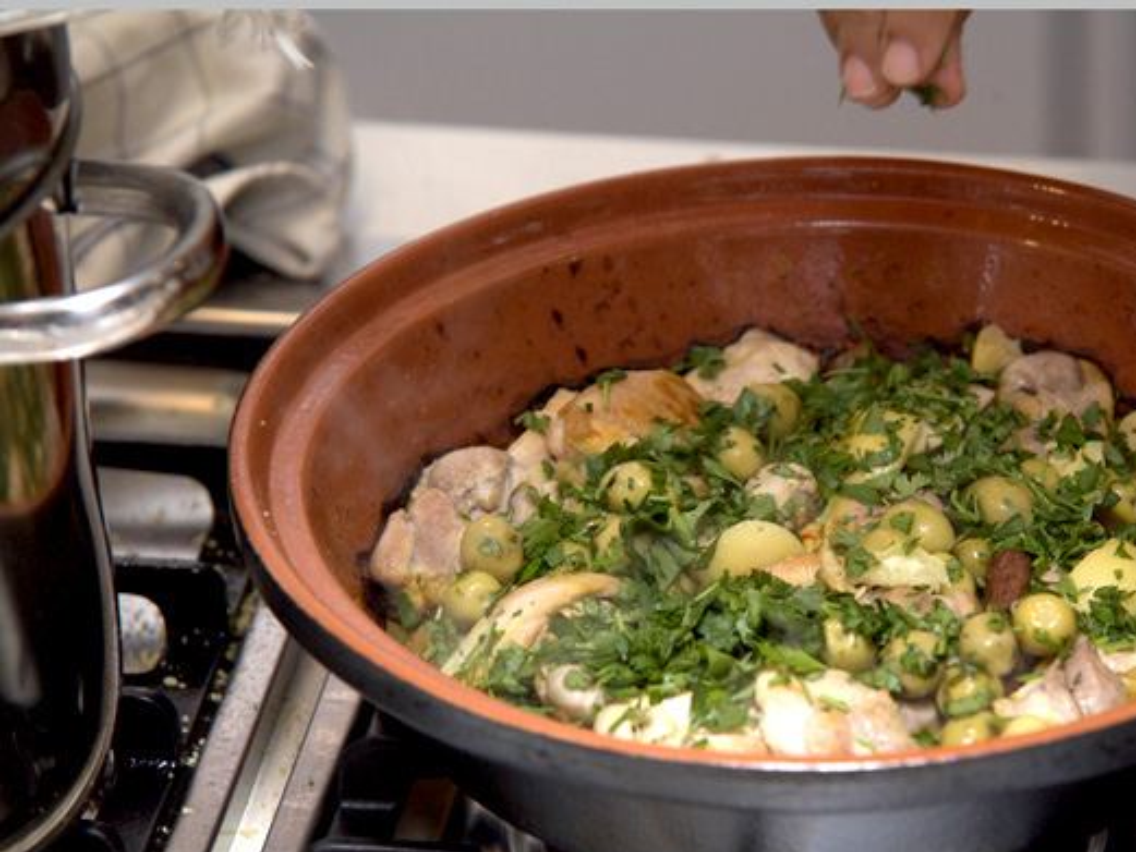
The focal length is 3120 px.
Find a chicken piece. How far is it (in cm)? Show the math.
Pixel: (526, 613)
Edges: (441, 665), (605, 574)
Span in pixels = sqrt((605 - 441)^2 + (665 - 574)^2) = 188 px
True span: about 5.2 cm
Distance = focal length * true span / span in pixels = 3120 * 5.2 / 188 = 86.3 cm
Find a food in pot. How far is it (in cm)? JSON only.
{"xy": [827, 548], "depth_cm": 88.7}
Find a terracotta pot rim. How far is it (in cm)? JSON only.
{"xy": [502, 715], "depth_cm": 75.1}
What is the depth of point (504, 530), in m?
0.897
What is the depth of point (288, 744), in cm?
90.3
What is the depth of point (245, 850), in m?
0.867
